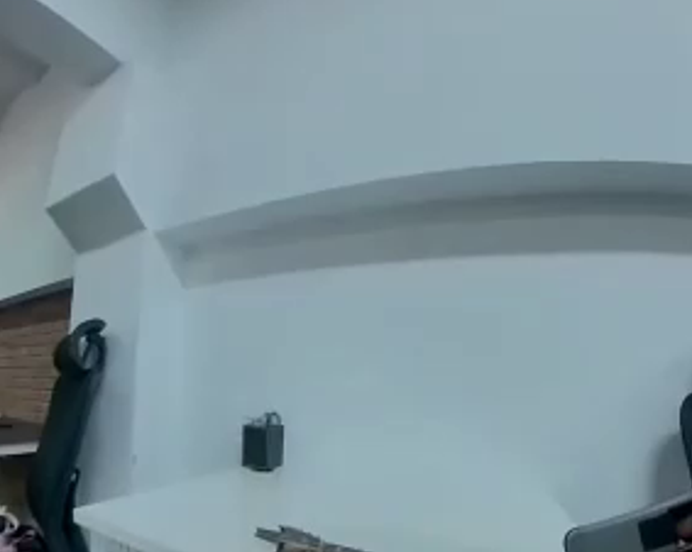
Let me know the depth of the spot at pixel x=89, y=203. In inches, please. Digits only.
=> 43.9
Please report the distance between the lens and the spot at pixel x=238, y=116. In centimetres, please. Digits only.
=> 120.5
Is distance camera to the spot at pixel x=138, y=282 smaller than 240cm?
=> Yep.
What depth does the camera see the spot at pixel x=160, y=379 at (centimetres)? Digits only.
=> 105.6
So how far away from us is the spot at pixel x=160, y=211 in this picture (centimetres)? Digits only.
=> 118.7
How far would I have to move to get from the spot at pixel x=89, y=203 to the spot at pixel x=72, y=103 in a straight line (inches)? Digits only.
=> 23.7
